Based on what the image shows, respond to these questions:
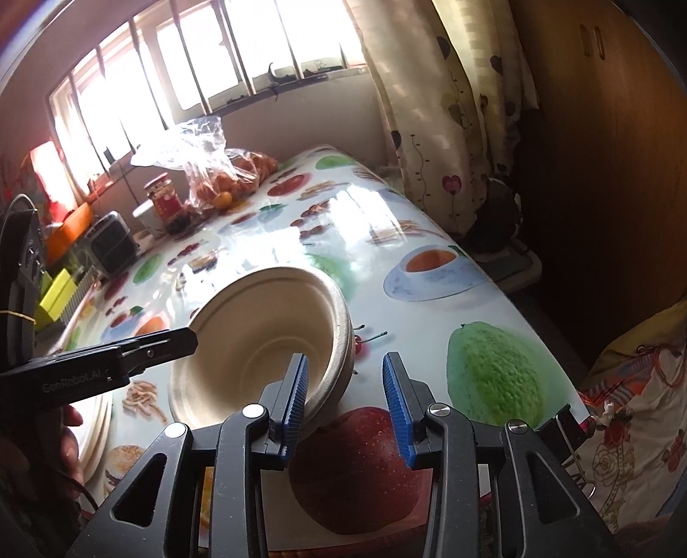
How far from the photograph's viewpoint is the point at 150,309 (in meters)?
0.31

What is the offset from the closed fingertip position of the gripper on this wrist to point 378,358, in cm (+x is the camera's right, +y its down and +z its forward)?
(2.4, 1.1, 5.3)

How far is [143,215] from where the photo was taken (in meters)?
0.48

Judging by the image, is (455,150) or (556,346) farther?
(556,346)

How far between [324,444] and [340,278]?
0.15 meters

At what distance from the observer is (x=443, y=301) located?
0.655ft

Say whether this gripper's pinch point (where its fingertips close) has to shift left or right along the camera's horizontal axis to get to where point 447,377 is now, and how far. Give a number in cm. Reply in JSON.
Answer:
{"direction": "right", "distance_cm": 6.6}

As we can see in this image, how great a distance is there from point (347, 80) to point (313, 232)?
586mm

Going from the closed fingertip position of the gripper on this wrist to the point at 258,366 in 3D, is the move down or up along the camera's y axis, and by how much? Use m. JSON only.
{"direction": "down", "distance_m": 0.020}

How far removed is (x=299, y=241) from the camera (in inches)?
12.79

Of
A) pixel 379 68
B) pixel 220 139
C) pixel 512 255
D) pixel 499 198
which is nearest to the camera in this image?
pixel 379 68

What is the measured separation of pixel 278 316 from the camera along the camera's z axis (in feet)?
0.62

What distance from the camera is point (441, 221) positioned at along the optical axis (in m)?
0.52

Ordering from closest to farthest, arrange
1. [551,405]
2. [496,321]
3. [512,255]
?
[551,405], [496,321], [512,255]

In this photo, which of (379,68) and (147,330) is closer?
(147,330)

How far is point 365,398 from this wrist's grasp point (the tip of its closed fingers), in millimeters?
51

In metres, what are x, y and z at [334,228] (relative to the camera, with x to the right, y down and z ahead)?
(-0.011, -0.079, 0.323)

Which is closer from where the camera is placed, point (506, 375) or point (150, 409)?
point (506, 375)

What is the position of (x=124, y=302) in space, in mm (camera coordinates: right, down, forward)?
(-391, 20, 353)

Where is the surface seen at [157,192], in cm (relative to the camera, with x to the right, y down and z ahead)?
(-39.4, -21.1, 42.9)

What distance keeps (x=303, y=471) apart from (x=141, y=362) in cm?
11.6

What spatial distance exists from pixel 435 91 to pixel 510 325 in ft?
1.51

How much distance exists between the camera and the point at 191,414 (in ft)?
0.43

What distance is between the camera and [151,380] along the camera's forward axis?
0.22 meters

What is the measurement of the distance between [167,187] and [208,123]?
189 millimetres

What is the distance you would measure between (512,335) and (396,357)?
0.369 feet

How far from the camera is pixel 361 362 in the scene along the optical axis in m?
0.18
